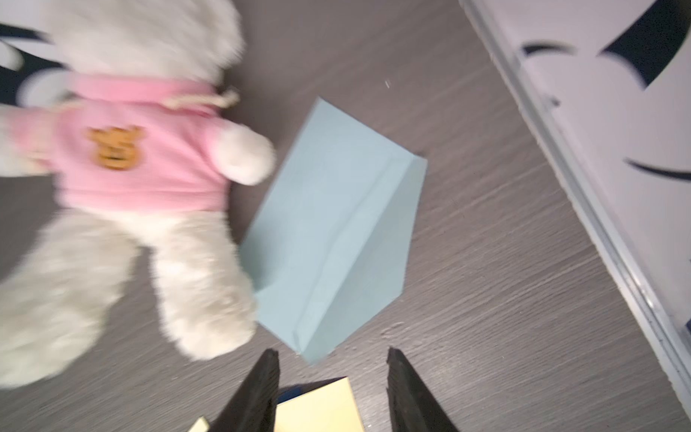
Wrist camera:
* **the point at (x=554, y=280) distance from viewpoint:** 23.2 cm
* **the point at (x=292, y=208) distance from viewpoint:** 25.0 cm
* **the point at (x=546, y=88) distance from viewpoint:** 24.1 cm
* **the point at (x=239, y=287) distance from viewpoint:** 20.3 cm
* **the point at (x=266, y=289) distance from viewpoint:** 25.2 cm
